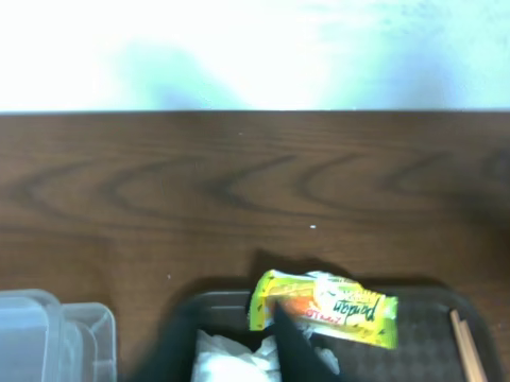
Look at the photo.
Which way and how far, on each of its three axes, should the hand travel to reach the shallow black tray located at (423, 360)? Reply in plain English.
174 mm right, 201 mm down and 140 mm forward, relative to the hand.
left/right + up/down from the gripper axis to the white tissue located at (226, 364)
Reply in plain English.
Aligning the claw with the white tissue located at (226, 364) in the end effector's frame takes 3 mm left and 157 mm down.
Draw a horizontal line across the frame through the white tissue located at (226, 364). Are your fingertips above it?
Yes.
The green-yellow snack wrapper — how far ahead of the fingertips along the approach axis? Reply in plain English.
159 mm along the approach axis.
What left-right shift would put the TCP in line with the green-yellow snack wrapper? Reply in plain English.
About 105 mm right.
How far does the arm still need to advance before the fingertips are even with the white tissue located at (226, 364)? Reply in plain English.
Around 103 mm to go.
